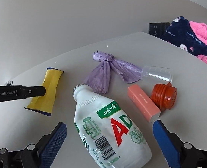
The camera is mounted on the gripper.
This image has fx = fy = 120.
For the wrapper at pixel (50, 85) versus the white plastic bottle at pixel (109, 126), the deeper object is the wrapper.
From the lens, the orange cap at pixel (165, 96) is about 14.4 centimeters away.
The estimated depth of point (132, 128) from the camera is 11.7 centimeters.
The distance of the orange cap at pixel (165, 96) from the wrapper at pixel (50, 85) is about 21.0 centimeters.
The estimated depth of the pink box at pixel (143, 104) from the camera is 15.9 centimeters.
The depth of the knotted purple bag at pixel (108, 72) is 23.8 centimeters.
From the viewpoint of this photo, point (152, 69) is 19.6 centimeters away.
